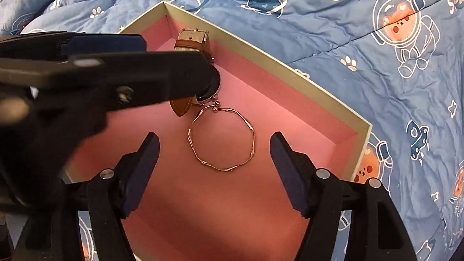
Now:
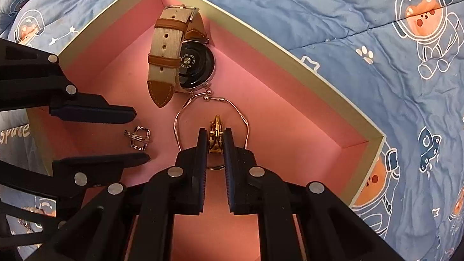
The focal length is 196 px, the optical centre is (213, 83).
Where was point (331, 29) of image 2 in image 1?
[317, 44]
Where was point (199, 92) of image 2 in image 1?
[208, 104]
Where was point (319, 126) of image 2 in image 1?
[314, 127]
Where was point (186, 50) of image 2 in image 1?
hidden
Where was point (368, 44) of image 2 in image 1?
[351, 54]
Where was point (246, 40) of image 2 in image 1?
[249, 57]
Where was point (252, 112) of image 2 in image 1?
[256, 118]
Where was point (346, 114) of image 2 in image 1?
[335, 111]
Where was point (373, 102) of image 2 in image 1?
[359, 103]
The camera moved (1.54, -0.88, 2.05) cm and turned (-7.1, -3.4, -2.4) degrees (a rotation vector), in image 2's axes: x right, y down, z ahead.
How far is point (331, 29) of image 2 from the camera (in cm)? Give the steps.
Match in image 1: (317, 44)
Lens distortion: too large to triangulate
Depth by eye ≈ 15.6 cm
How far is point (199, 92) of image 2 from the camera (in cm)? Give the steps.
Match in image 1: (208, 104)
Lens distortion: small
Without the rotation = (208, 104) rotated by (7.1, 3.4, 2.4) degrees = (219, 80)
Shift in x = 219 − 199 = 20 px
Pixels from centre = 219 − 213 = 6 px
Depth = (focal length × move right − pixels from centre × move ahead) / shift = (196 × 1.54 − 6 × 2.05) / 20 = (301.84 − 12.3) / 20 = 289.54 / 20 = 14.5 cm
